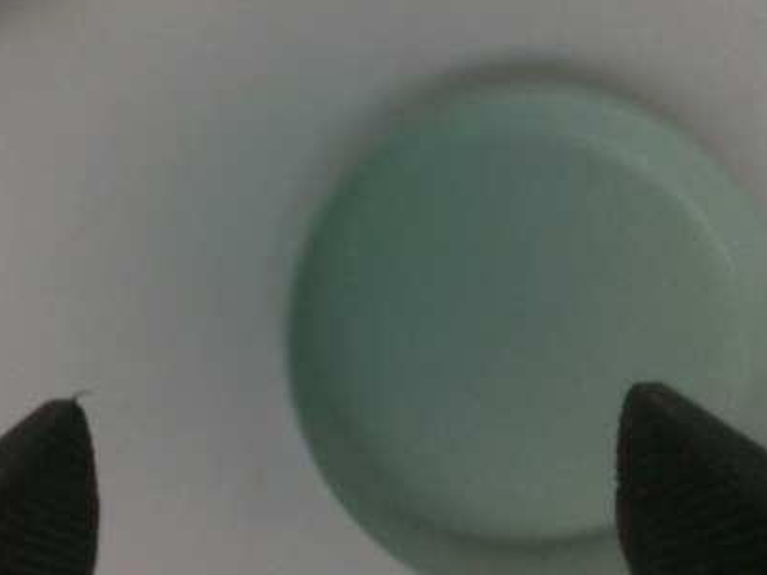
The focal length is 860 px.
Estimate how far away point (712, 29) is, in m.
0.341
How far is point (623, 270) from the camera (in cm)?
32.1
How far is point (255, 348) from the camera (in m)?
0.310
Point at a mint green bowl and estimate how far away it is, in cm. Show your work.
Location: (540, 314)
Edge pixels: (332, 490), (717, 164)
Size in pixels = sqrt((717 - 332)**2 + (490 - 164)**2) = 504 px
Real size ~ 18.8 cm
Distance = focal length * real size / size in pixels = 860 * 18.8 / 504 = 32.1 cm
